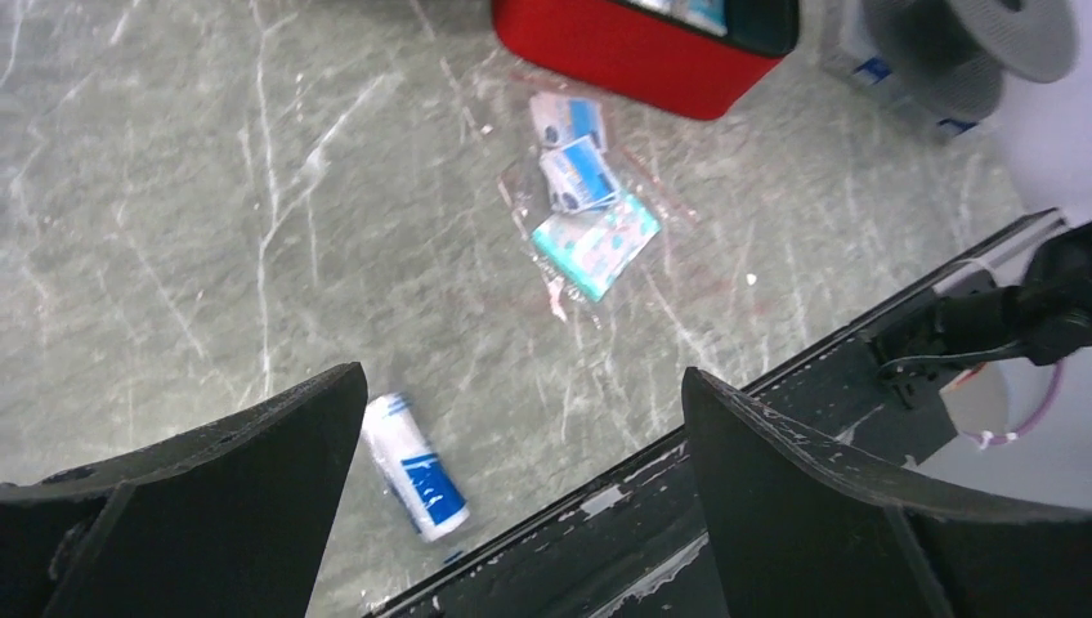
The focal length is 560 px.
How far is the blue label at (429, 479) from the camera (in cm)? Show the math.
Real size ≈ 3.7 cm
Endpoints: (416, 457), (451, 516)
Apparent size = √((451 - 416)² + (516 - 457)²) = 69 px
Distance from the camera = focal length · real size / apparent size = 560 · 3.7 / 69 = 30.0 cm
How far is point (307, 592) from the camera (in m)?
0.115
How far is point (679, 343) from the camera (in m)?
0.420
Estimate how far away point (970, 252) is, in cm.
57.8
